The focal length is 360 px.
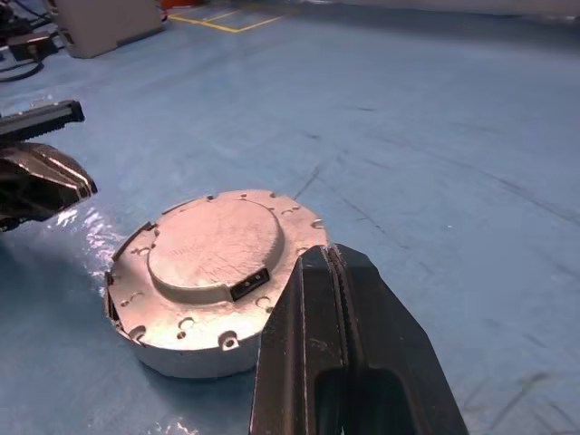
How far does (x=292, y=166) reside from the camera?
26.9 cm

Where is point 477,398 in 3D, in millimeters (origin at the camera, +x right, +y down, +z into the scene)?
(71, 67, 131)

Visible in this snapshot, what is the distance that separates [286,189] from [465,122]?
0.515ft

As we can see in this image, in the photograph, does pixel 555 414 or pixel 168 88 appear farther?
pixel 168 88

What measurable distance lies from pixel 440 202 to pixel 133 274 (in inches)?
6.97

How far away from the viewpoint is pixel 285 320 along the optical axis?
2.65 inches

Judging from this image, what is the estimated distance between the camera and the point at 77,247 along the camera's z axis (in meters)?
0.232

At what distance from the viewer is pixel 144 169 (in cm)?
29.9

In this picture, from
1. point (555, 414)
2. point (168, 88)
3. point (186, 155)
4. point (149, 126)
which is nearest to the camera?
point (555, 414)

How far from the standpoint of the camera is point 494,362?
0.141 meters

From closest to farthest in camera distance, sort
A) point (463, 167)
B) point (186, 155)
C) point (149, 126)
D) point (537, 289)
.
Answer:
point (537, 289), point (463, 167), point (186, 155), point (149, 126)

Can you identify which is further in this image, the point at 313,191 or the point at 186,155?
the point at 186,155

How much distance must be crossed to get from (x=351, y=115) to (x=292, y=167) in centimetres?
8.9

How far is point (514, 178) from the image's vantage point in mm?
226

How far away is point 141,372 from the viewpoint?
0.160 meters

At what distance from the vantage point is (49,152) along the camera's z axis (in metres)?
0.160

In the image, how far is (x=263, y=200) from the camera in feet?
0.576

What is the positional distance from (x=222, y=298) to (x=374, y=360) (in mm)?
94

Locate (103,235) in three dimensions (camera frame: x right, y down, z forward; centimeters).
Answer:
(-12.2, 1.1, 23.8)

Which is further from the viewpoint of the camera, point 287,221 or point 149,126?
point 149,126

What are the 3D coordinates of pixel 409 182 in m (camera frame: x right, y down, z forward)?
(0.082, -0.024, 0.237)

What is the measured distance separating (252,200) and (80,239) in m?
0.138

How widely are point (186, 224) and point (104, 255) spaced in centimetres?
9.4
